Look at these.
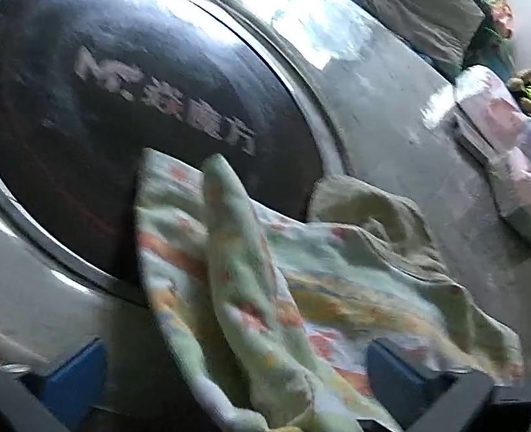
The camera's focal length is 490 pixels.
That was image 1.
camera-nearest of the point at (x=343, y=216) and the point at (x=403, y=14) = point at (x=343, y=216)
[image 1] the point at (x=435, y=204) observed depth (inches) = 16.5
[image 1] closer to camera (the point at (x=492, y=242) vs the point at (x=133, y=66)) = point at (x=133, y=66)
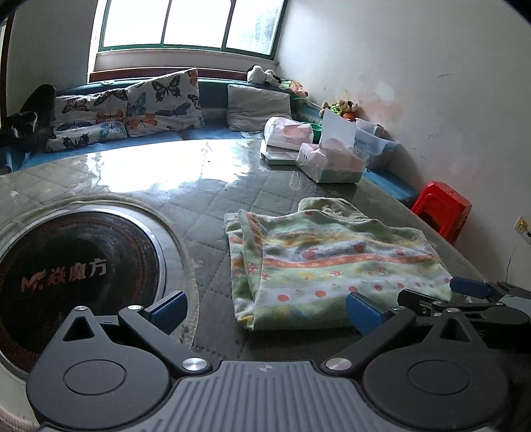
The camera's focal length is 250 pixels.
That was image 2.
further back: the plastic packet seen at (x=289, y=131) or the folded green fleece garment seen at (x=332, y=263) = plastic packet
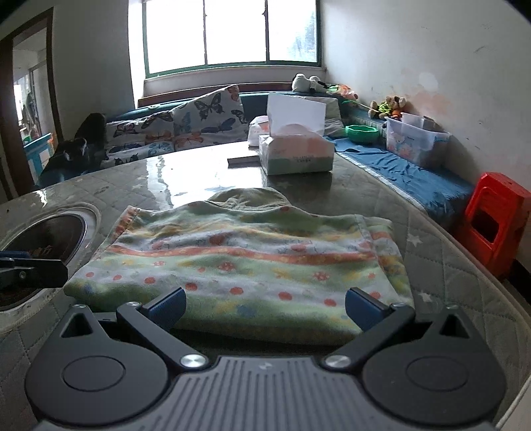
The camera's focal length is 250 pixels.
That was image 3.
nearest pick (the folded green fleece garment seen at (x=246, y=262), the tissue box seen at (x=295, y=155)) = folded green fleece garment
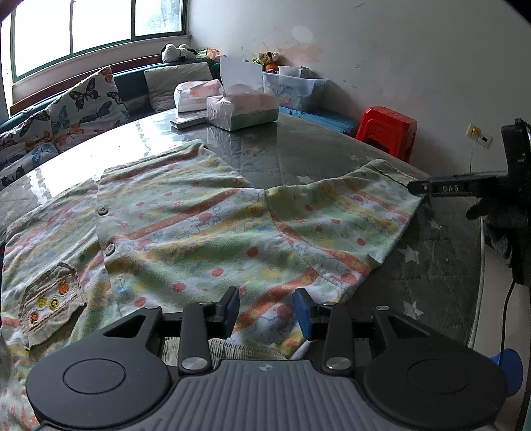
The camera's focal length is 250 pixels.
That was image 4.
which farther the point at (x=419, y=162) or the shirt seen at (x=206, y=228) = point at (x=419, y=162)
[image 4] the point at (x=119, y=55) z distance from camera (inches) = 66.1
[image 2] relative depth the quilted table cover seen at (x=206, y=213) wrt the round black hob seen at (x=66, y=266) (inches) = 4.7
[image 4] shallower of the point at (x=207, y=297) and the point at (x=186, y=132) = point at (x=207, y=297)
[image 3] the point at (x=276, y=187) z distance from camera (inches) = 15.0
